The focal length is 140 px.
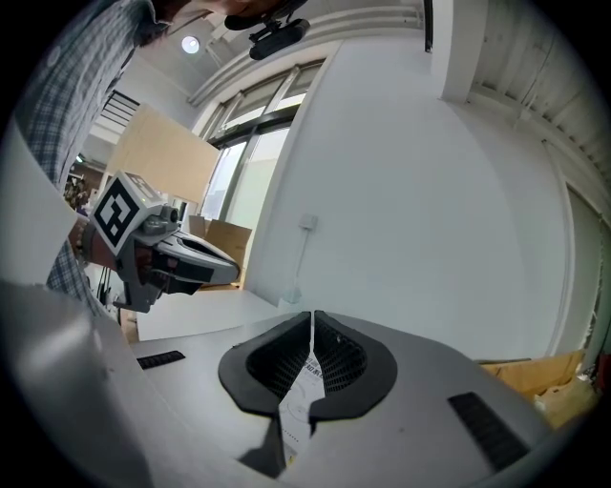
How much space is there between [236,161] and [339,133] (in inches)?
63.83

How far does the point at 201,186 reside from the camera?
4.363 feet

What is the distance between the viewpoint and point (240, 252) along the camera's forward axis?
101.7 cm

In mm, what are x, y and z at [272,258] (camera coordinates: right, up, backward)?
(-242, -100, -894)

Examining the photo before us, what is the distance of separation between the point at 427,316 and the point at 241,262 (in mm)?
1222

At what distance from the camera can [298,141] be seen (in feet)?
3.112

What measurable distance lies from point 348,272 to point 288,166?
0.811 meters

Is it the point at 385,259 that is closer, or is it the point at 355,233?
the point at 385,259

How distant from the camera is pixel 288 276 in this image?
0.834 meters

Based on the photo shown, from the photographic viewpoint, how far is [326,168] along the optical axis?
0.829m

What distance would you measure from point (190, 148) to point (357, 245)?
1.810 metres

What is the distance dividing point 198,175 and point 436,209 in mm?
2049

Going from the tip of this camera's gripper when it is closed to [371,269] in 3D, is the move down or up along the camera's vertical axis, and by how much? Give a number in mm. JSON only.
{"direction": "down", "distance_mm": 75}

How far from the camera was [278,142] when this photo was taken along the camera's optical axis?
1.529 meters

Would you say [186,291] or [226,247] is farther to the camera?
[226,247]

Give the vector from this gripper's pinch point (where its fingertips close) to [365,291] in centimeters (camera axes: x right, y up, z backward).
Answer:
(27.3, -18.3, -55.6)

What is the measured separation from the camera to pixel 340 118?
840 millimetres

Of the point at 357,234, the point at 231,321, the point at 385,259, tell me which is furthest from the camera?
the point at 357,234

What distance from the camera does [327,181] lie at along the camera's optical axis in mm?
815

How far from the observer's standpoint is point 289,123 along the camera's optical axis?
1457mm

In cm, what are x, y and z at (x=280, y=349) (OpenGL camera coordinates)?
(-1.7, -5.9, -6.9)

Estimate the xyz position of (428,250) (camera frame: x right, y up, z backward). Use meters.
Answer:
(0.554, -0.034, -0.571)

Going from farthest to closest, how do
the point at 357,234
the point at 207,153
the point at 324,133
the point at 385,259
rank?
the point at 207,153 → the point at 324,133 → the point at 357,234 → the point at 385,259

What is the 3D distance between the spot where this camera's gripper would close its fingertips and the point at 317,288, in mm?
681

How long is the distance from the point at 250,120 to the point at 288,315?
2.590 m

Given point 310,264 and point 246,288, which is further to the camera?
point 246,288

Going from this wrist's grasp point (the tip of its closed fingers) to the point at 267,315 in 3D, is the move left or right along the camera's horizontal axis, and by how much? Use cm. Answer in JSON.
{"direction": "left", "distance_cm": 19.6}
